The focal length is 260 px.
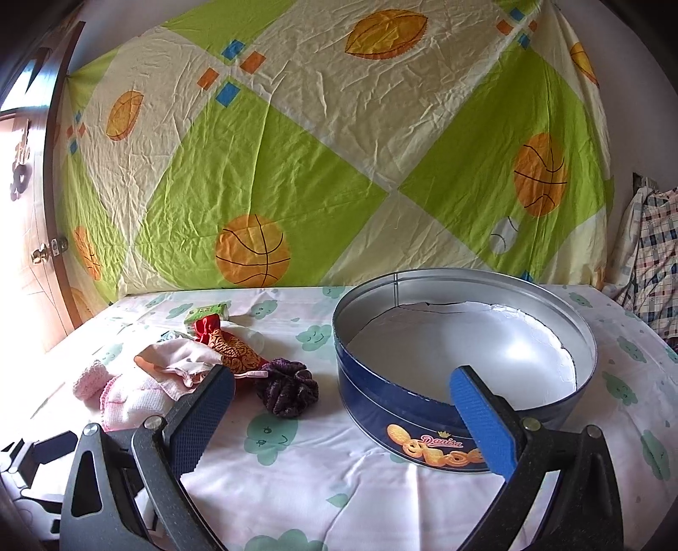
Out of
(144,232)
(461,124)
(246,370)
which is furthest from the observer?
(144,232)

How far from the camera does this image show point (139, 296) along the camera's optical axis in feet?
1.733

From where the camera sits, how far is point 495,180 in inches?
14.60

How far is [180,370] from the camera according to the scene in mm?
201

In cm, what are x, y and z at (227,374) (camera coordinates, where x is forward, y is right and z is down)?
(10.1, -4.9, 3.5)

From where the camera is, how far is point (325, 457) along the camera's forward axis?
171mm

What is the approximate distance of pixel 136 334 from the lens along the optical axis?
0.354 meters

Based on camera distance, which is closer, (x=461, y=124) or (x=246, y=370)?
(x=246, y=370)

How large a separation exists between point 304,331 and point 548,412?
304 millimetres

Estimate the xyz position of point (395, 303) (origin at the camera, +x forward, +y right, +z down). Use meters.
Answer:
(0.361, 0.075, 0.016)

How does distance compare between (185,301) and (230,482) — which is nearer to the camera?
(230,482)

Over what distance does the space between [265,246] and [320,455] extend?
0.357 meters

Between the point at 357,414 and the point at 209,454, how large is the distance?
0.132m

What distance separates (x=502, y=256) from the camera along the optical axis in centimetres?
41.9

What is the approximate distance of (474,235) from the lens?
417mm

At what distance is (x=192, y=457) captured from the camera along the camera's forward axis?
6.5 centimetres

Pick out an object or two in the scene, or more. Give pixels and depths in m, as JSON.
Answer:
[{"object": "round blue cookie tin", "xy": [466, 276], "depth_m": 0.344}, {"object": "scrunchie", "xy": [288, 388], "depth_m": 0.215}, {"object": "red-gold pouch", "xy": [231, 346], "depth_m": 0.254}]

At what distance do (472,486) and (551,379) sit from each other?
0.147 meters
